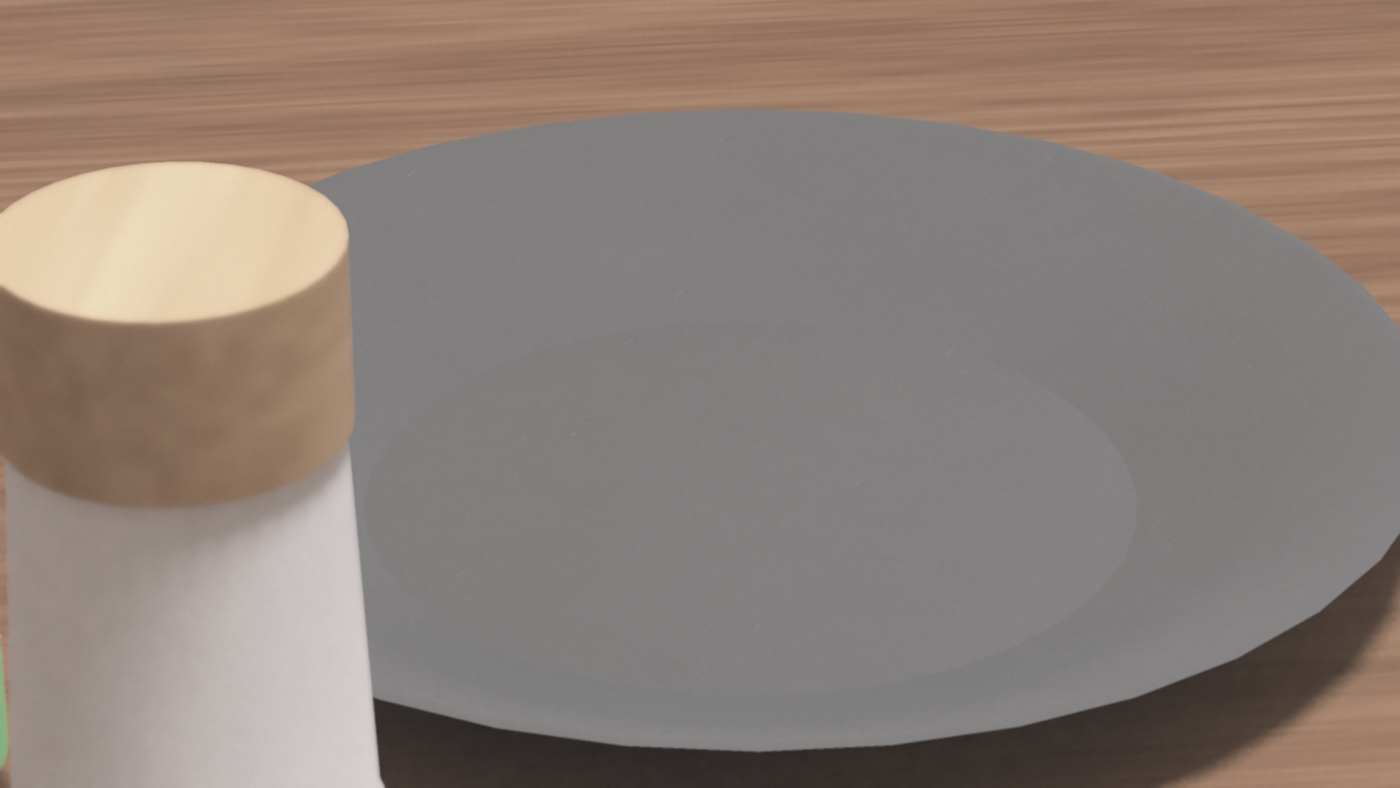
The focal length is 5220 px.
The camera is separated from the plate at (838,428) by 88cm.
Point (738,208) sits 93cm from the camera.
Point (1324,397) lies at roughly 86cm from the camera.
The z-distance from the camera to point (1244,479) is 85cm.
The camera depth at point (1173,518) is 85cm.
